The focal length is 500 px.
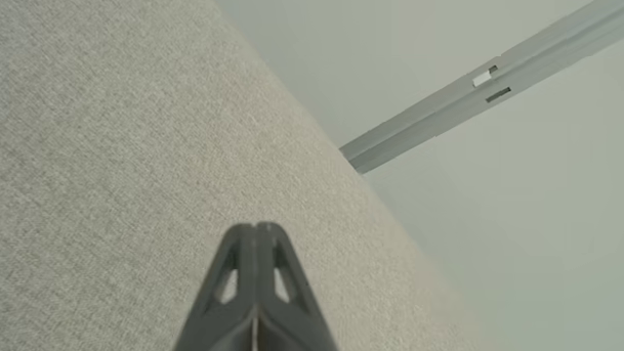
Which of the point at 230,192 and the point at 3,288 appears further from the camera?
the point at 230,192

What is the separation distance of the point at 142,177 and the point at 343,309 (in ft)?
0.527

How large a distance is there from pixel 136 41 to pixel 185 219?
0.113 meters

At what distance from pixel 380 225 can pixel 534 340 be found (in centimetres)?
81.0

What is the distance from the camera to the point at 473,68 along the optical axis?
2.511 ft

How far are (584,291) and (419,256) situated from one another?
639 mm

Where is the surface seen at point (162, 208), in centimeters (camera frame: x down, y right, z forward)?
(1.5, -7.1, 23.1)

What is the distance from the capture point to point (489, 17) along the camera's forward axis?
725 millimetres

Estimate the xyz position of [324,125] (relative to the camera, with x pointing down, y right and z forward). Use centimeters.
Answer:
(-8.1, 1.8, 82.6)

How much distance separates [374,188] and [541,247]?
1.062 ft

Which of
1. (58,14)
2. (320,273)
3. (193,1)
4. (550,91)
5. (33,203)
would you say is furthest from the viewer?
(550,91)

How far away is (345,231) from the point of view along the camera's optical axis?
386 millimetres

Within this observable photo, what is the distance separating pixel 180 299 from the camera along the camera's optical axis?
215 millimetres

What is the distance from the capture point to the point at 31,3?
0.740 ft

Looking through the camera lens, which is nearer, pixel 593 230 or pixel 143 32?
pixel 143 32

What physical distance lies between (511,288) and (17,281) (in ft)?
3.290

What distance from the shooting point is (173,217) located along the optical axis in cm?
23.4

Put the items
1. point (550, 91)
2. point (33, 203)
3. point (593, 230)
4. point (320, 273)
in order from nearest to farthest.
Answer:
point (33, 203) < point (320, 273) < point (550, 91) < point (593, 230)

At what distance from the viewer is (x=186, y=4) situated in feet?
1.186

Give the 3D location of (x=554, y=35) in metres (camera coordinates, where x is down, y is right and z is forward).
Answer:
(-0.188, 0.324, 0.737)

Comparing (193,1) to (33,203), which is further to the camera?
(193,1)

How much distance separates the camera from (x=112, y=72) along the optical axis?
0.814 feet

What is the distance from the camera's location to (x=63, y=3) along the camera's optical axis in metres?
0.243
